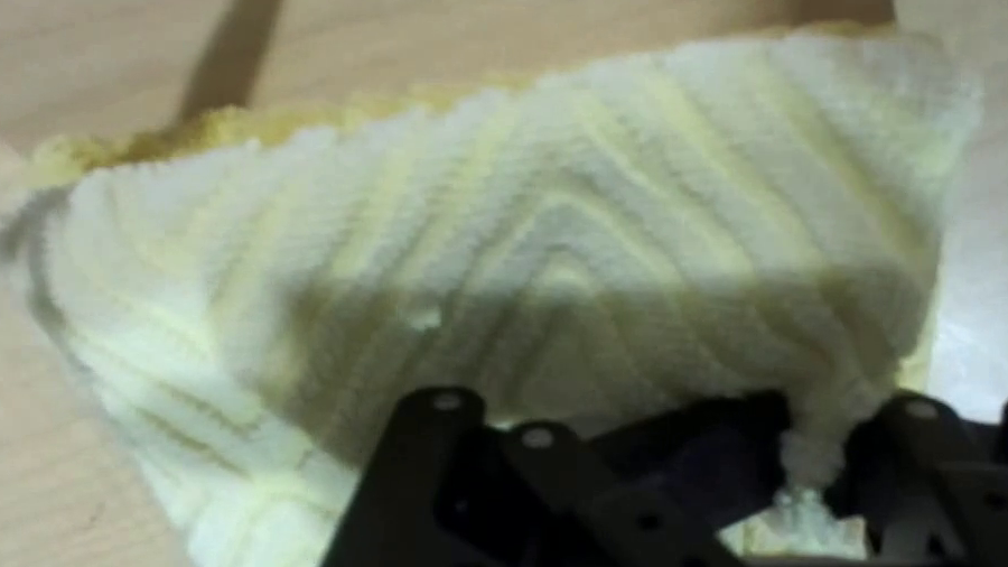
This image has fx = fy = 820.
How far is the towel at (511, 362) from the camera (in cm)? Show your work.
True size ≈ 13.8 cm
Edges: (114, 429), (933, 293)
Apparent size = √((933 - 114)² + (429 - 293)²) = 830 px
Depth = focal length × true size / apparent size = 820 × 13.8 / 830 = 13.6 cm
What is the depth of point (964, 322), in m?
0.180
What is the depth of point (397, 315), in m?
0.134
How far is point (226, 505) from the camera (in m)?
0.144
